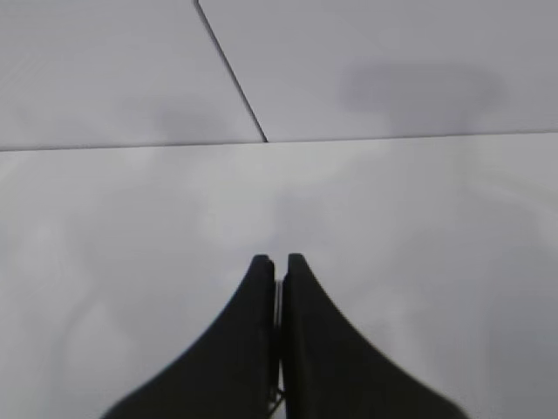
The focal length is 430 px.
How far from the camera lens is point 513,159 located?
0.270 meters

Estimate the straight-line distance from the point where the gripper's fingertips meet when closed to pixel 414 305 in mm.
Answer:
146

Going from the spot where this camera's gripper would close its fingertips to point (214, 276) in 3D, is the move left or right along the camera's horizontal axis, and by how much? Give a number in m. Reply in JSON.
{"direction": "left", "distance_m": 0.044}

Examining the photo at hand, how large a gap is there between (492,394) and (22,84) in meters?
0.380

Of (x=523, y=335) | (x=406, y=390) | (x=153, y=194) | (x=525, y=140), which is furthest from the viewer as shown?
(x=153, y=194)

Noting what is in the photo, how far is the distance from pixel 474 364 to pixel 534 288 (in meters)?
0.052

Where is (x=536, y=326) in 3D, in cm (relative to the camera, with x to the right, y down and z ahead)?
(12.8, 6.6, 21.6)

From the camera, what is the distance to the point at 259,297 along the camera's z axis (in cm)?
9.2

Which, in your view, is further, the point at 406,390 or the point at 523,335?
the point at 523,335

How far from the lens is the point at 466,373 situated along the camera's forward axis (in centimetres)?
21.5

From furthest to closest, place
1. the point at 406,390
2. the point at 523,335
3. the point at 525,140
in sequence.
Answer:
the point at 525,140, the point at 523,335, the point at 406,390

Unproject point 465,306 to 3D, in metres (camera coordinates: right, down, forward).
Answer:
(0.099, 0.061, 0.231)

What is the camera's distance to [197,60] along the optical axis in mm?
281

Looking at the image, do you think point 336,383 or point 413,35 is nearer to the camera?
point 336,383

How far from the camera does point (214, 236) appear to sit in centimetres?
31.2

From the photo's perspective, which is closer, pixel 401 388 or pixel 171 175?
pixel 401 388

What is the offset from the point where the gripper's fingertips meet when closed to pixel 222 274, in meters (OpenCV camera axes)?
(-0.038, 0.030, 0.170)

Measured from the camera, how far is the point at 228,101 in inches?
12.20

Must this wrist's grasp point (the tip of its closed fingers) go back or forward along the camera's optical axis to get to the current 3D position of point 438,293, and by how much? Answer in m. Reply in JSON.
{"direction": "forward", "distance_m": 0.118}

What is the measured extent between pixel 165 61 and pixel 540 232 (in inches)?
9.92

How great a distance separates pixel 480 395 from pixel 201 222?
8.19 inches

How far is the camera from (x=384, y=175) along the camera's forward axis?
29.3 centimetres

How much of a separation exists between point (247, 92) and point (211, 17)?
0.059 metres

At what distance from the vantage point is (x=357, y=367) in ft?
0.224

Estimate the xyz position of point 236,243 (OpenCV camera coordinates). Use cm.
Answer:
(-3.1, 3.5, 30.2)

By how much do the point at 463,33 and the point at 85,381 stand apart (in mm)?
307

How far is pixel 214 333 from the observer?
0.080 metres
